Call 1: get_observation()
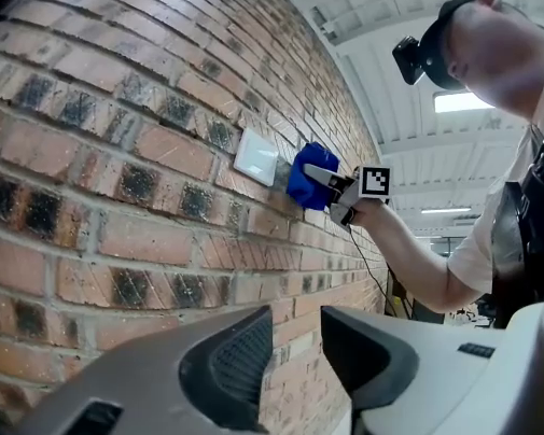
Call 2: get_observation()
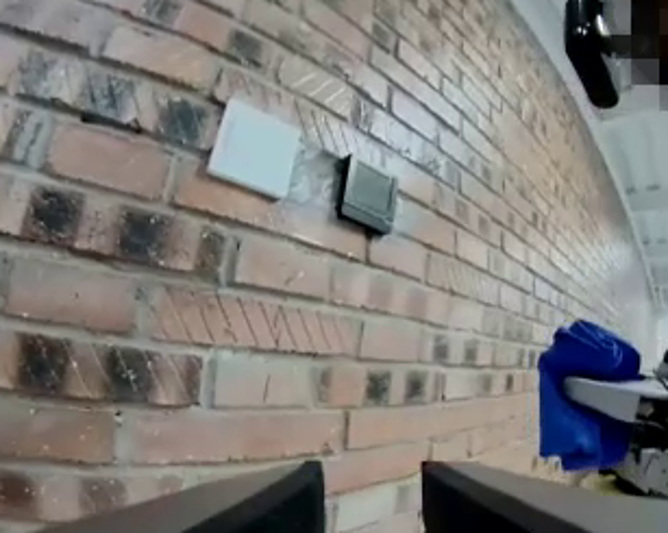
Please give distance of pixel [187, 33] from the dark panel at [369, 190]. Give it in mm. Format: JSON {"value_mm": 284}
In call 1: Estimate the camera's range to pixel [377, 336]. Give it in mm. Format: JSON {"value_mm": 55}
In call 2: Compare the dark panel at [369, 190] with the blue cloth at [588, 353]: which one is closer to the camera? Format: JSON {"value": "blue cloth"}
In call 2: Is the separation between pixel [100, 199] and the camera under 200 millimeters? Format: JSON {"value": false}
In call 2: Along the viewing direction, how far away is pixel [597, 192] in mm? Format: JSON {"value_mm": 1357}
